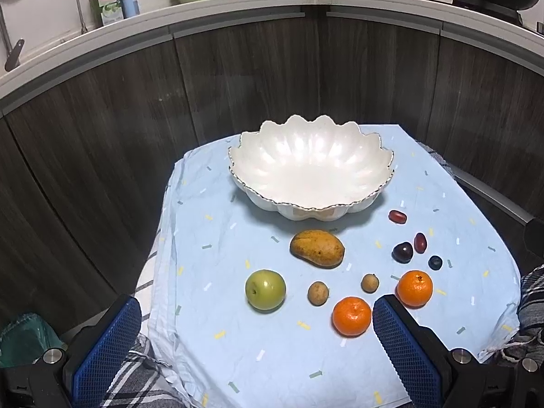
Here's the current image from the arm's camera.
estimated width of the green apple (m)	0.048
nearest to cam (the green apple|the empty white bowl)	green apple
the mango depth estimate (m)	0.358
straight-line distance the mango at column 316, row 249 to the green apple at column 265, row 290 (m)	0.093
